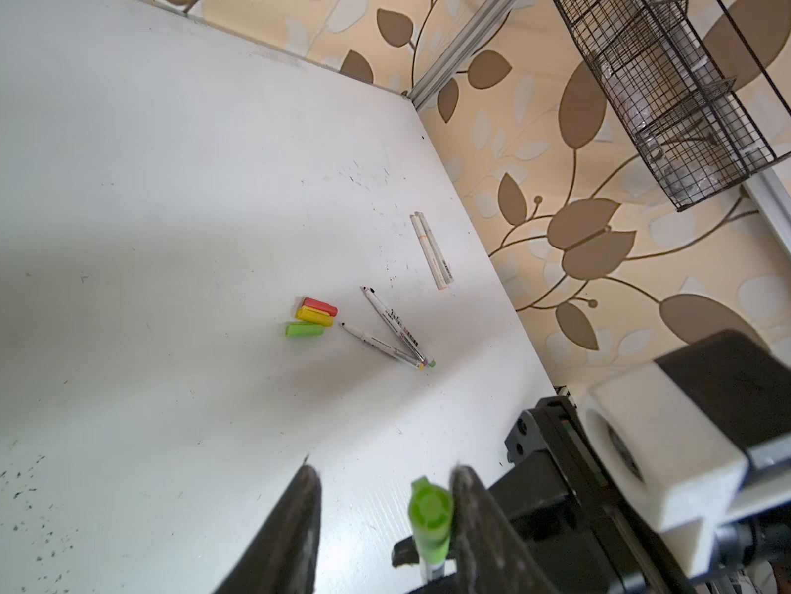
Operator: A horizontal line sweeps up the photo from the bottom edge. Which of the lime green pen cap seen at (297, 328) or the stubby lime green plastic cap seen at (433, 506) does it touch first?
Robot: the stubby lime green plastic cap
Operator: Would shifting the lime green pen cap seen at (297, 328) a little to the left in the picture bring it closer to the stubby lime green plastic cap seen at (433, 506) there?
Robot: no
Operator: In a top-to-bottom list of what's in the photo, would the lime green pen cap seen at (297, 328) be placed ahead of the stubby lime green plastic cap seen at (433, 506)?
Robot: yes
Operator: Suppose a person claims the lime green pen cap seen at (297, 328) is farther from the lens than the stubby lime green plastic cap seen at (433, 506). Is that person wrong or right?
Robot: right
Operator: Under the rule 'ignore the lime green pen cap seen at (297, 328) unless it is the nearer of it and the stubby lime green plastic cap seen at (433, 506) to the lens', is the lime green pen cap seen at (297, 328) ignored?
Robot: yes
Operator: If the lime green pen cap seen at (297, 328) and the stubby lime green plastic cap seen at (433, 506) were packed into a tray keeping their left-to-right order from the photo, which end would the lime green pen cap seen at (297, 328) go in, right or left?
Robot: left
